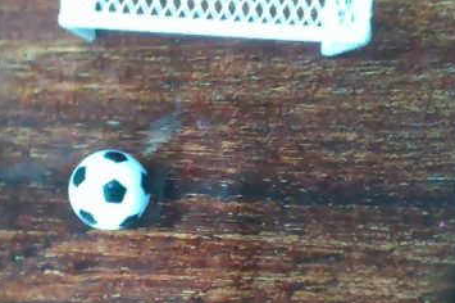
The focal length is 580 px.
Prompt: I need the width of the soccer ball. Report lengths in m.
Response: 0.036

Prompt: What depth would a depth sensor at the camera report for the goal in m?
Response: 0.268

